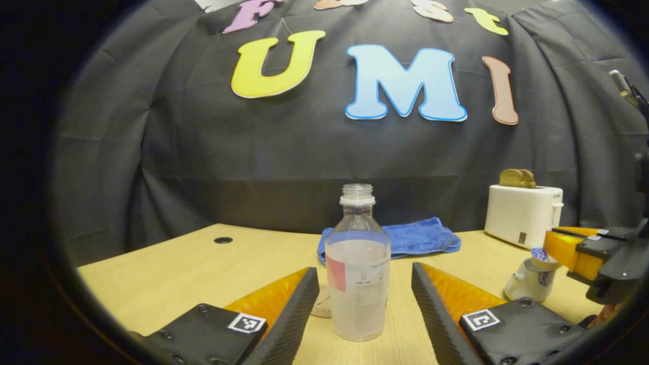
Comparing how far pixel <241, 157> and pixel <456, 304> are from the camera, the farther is pixel <241, 157>.
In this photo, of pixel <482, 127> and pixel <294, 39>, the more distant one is pixel <294, 39>.
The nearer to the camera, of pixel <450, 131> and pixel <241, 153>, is pixel <450, 131>.
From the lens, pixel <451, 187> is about 53 centimetres away.
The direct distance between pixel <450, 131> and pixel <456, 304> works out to 59 centimetres.
